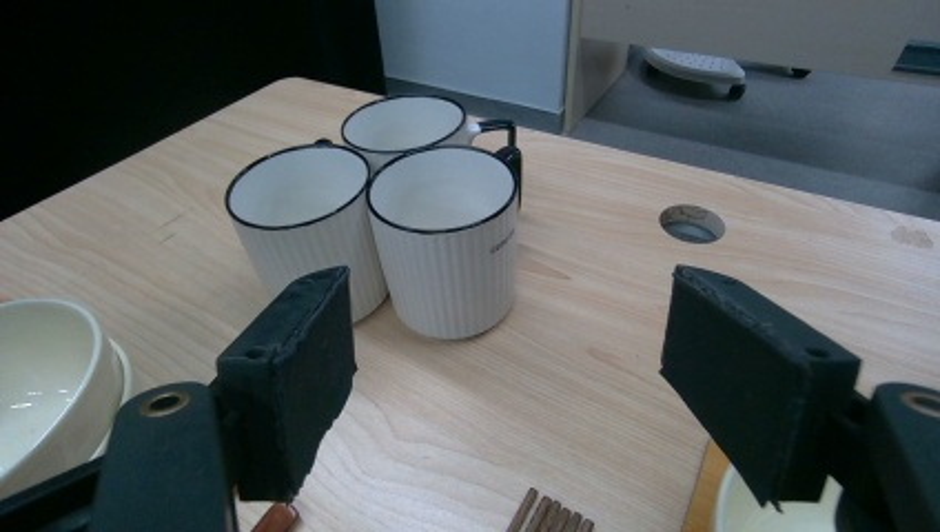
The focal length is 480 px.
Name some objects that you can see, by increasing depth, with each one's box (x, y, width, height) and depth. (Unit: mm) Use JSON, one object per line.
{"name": "wooden tray", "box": [683, 441, 46, 91], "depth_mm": 243}
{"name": "white ceramic bowl", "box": [0, 299, 131, 200], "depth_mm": 251}
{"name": "white ribbed mug", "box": [368, 146, 153, 193], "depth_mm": 318}
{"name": "white ribbed mug", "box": [226, 140, 162, 181], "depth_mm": 334}
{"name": "white ribbed mug", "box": [341, 95, 176, 78], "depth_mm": 362}
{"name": "office chair base", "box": [643, 49, 102, 51], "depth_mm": 1723}

